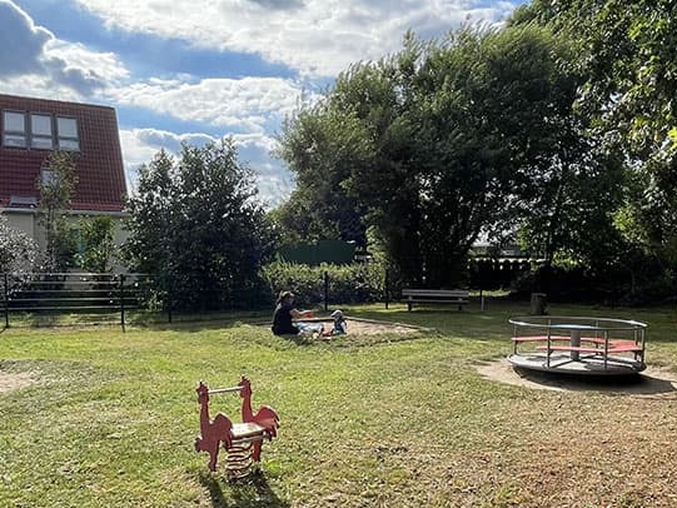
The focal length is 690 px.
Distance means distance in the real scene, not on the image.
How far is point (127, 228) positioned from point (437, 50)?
34.8 ft

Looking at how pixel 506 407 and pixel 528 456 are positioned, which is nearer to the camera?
pixel 528 456

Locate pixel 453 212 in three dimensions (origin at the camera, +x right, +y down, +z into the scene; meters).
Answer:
(3.64, -1.27, 21.87)

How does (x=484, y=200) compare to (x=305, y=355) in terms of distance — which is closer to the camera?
(x=305, y=355)

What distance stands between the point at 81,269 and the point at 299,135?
755cm

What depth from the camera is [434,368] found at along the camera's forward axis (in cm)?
915

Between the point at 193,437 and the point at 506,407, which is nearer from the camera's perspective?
the point at 193,437

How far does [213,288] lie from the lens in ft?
60.9

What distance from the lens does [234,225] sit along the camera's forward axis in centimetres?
1862

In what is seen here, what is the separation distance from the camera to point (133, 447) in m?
5.34

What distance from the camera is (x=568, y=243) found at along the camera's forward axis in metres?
21.8

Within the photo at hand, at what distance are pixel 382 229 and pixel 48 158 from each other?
43.9 feet

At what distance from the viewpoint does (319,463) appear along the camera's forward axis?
493 cm

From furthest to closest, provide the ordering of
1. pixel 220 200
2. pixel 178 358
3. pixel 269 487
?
pixel 220 200 > pixel 178 358 > pixel 269 487

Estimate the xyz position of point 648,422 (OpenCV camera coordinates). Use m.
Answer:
(2.86, 1.56, 6.21)

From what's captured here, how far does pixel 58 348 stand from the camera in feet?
36.8

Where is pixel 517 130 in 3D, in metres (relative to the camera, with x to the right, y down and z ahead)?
(5.21, -3.52, 20.37)

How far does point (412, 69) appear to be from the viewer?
2162 centimetres

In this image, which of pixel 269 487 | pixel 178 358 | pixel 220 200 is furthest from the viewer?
pixel 220 200

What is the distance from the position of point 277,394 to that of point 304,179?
14.0 metres

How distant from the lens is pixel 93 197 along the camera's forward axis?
85.5 ft

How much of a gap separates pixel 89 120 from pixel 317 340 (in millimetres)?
20551

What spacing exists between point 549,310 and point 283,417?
1444 centimetres
